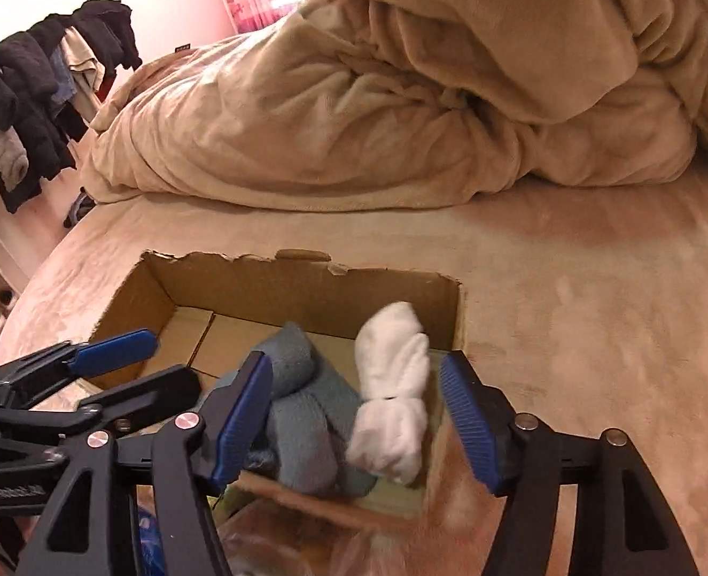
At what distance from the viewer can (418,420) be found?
142mm

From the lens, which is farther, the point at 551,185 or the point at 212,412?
the point at 551,185

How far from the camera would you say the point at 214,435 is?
74 mm

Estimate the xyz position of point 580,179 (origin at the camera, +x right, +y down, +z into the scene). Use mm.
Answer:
(245, -113, 279)

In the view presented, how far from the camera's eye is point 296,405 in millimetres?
179

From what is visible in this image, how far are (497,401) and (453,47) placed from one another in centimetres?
27.9

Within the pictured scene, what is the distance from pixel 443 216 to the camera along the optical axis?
30.3 cm

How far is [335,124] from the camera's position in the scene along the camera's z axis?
11.32 inches

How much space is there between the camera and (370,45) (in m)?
0.270

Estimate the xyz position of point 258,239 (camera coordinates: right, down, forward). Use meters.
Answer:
(-0.104, -0.052, 0.344)

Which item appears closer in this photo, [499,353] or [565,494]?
[565,494]

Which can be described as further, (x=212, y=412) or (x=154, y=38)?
(x=154, y=38)

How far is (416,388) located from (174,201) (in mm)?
502

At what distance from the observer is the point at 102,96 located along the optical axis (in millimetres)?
1118

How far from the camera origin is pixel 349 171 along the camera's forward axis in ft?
1.053

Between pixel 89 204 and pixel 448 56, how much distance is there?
68.12 inches

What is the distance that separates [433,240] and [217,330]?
0.664ft

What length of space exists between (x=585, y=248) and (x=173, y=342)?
1.209 ft

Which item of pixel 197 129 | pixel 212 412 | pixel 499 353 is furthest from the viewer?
pixel 197 129

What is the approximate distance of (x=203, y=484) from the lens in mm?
61

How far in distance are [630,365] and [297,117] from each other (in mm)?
353

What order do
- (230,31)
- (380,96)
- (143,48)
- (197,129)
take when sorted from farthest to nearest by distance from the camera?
(230,31)
(143,48)
(197,129)
(380,96)

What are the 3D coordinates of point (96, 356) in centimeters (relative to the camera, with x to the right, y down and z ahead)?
(-14.8, 4.2, 14.4)
